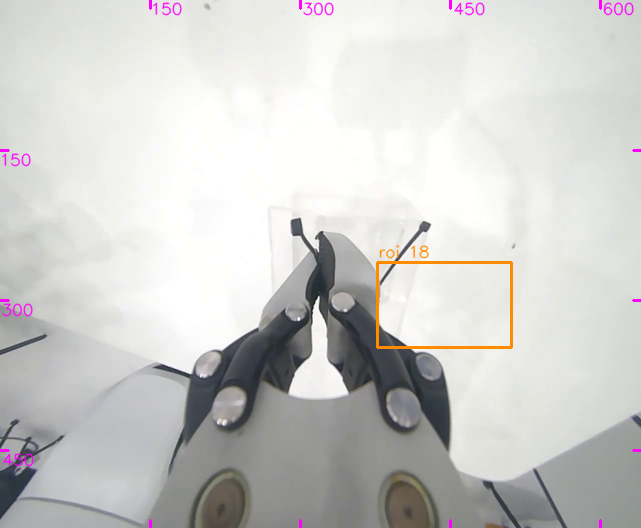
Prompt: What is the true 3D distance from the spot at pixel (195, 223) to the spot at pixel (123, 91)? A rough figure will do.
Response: 99 millimetres.

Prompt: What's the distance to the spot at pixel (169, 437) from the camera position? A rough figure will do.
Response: 401 millimetres.

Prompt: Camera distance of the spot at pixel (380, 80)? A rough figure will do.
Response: 129 millimetres.

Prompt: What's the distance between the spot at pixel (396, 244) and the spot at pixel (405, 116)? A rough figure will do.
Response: 84 millimetres.

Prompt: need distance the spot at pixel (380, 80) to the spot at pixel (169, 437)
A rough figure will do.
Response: 601 millimetres.

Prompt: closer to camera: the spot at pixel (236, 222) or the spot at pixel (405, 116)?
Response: The spot at pixel (405, 116).

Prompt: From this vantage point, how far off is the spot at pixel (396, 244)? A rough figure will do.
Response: 171 millimetres.

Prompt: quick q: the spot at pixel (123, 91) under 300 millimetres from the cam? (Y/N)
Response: Y.

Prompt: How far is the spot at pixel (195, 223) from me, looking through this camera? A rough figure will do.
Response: 191 millimetres.

